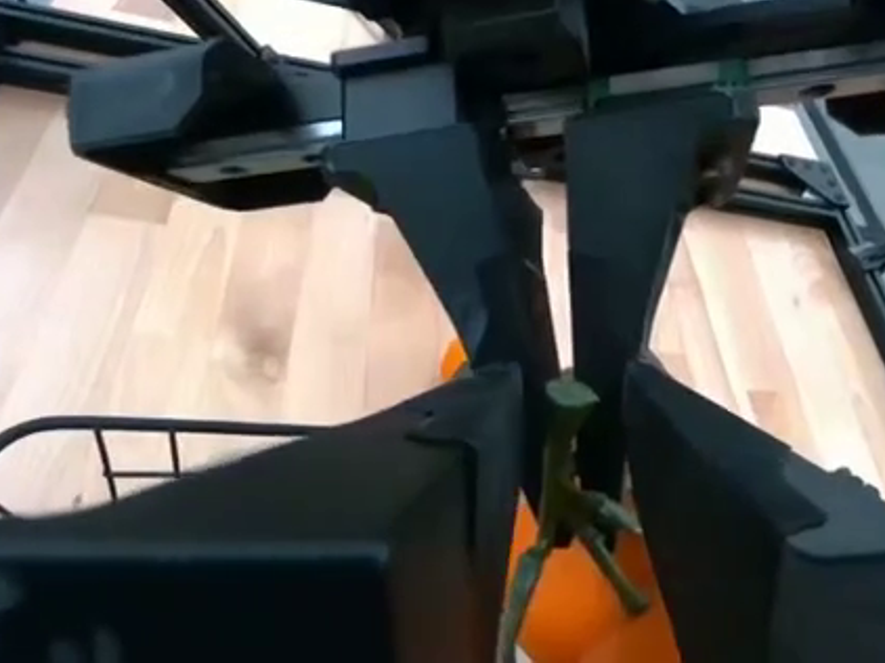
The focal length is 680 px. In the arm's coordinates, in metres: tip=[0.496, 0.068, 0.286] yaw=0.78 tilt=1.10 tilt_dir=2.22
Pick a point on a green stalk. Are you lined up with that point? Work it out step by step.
Green stalk: at (567, 422)
Where the gripper would land if lowered straight down: (538, 449)
Error right in the image ~ 0.004 m
Error up in the image ~ 0.004 m
Image right, in the arm's axes = (cos(yaw), sin(yaw)) = (cos(0.78), sin(0.78)) = (0.711, 0.703)
Image up, in the arm's axes = (-sin(yaw), cos(yaw)) = (-0.703, 0.711)
Move = error right * image right + error up * image up = 0.004 * (0.711, 0.703) + 0.004 * (-0.703, 0.711) = (0.000, 0.006) m
Target = tip + move = (0.496, 0.068) + (0.000, 0.006) = (0.496, 0.074) m
Distance to move = sqrt(0.000**2 + 0.006**2) = 0.006 m
Lined up (within 0.02 m)? 0.006 < 0.02, so yes
